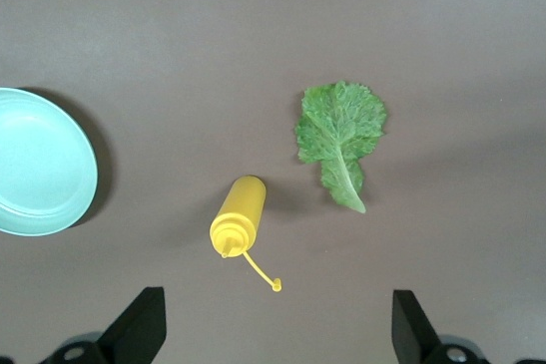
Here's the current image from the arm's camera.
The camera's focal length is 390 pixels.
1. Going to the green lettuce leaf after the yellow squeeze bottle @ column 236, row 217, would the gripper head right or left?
right
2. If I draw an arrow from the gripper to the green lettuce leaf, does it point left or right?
right
